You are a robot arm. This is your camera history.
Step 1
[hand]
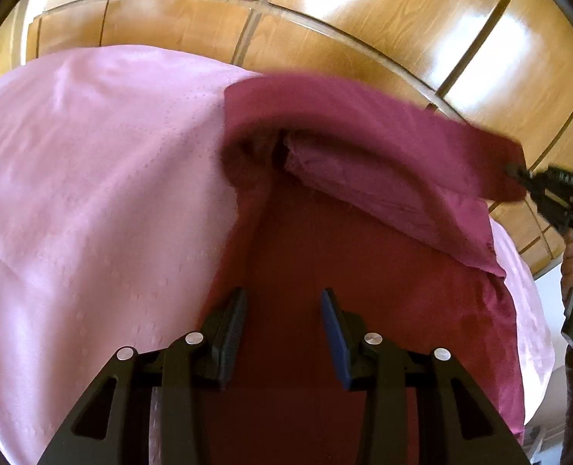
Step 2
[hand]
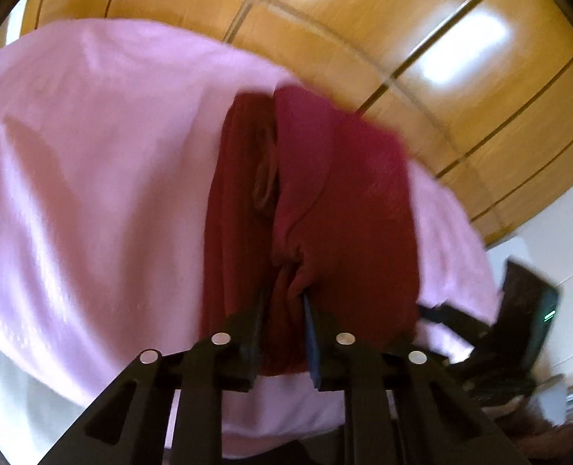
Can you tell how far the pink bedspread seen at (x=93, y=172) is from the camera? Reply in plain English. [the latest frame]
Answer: It's 14.2 cm away.
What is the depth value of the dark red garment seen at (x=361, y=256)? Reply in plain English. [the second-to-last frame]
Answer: Roughly 16.8 cm.
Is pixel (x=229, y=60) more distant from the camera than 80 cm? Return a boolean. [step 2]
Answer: false
